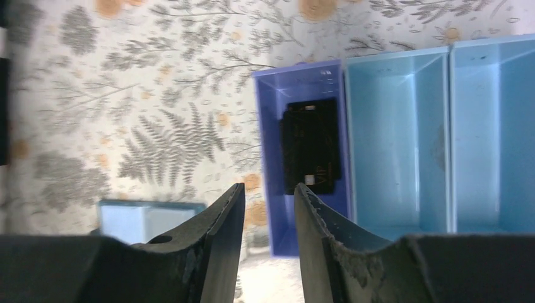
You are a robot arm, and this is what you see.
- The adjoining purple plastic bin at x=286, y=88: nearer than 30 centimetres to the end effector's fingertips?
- yep
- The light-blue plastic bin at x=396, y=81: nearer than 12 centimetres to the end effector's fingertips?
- nope
